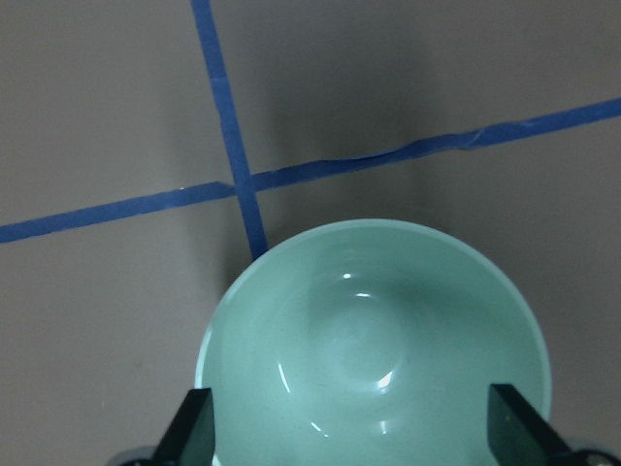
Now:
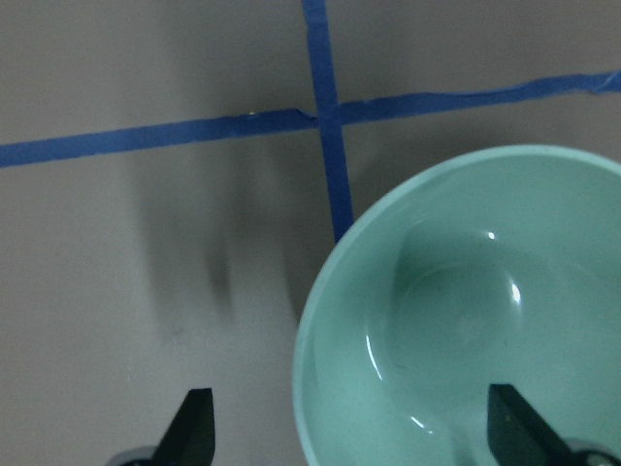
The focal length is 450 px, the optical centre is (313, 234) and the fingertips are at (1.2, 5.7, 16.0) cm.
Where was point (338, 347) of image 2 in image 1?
[260, 373]
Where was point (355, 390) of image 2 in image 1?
[278, 407]
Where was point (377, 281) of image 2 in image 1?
[292, 316]
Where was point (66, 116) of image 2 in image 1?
[39, 202]
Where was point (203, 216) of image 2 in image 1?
[150, 272]
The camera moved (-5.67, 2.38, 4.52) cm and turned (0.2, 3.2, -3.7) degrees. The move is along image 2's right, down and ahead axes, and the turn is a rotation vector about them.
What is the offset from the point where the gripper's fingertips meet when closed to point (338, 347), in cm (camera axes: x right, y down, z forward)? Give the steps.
In image 1: (260, 373)
Lens distortion: small
Without the rotation = (260, 373) rotated by (-0.2, -3.2, 3.7) degrees = (225, 371)
Shift in x = 225 − 338 = -113 px
Pixels from centre = 225 − 313 = -88 px
Depth = (focal length × move right − pixels from centre × move ahead) ÷ shift = (450 × (-5.67) − (-88) × 4.52) ÷ (-113) = (-2551.5 − (-397.76)) ÷ (-113) = -2153.74 ÷ (-113) = 19.1 cm
Right of the camera = (x − centre x) × depth ÷ focal length = (338 − 313) × 19.1 ÷ 450 = 1.1 cm
Down from the camera = (y − centre y) × depth ÷ focal length = (347 − 234) × 19.1 ÷ 450 = 4.8 cm
Offset = (right, down, depth) − fingertips = (1.1, 4.8, 19.1) − (1.2, 5.7, 16.0) = (-0.1, -0.9, 3.1) cm
Is that point where the fingertips would close? no
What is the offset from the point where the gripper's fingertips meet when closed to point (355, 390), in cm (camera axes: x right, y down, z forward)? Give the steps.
In image 1: (278, 407)
Lens distortion: small
Without the rotation = (278, 407) rotated by (-0.2, -3.2, 3.7) degrees = (241, 407)
Shift in x = 241 − 355 = -114 px
Pixels from centre = 241 − 313 = -72 px
Depth = (focal length × move right − pixels from centre × move ahead) ÷ shift = (450 × (-5.67) − (-72) × 4.52) ÷ (-114) = (-2551.5 − (-325.44)) ÷ (-114) = -2226.06 ÷ (-114) = 19.5 cm
Right of the camera = (x − centre x) × depth ÷ focal length = (355 − 313) × 19.5 ÷ 450 = 1.8 cm
Down from the camera = (y − centre y) × depth ÷ focal length = (390 − 234) × 19.5 ÷ 450 = 6.8 cm
Offset = (right, down, depth) − fingertips = (1.8, 6.8, 19.5) − (1.2, 5.7, 16.0) = (0.6, 1.1, 3.5) cm
Is that point where the fingertips would close? no
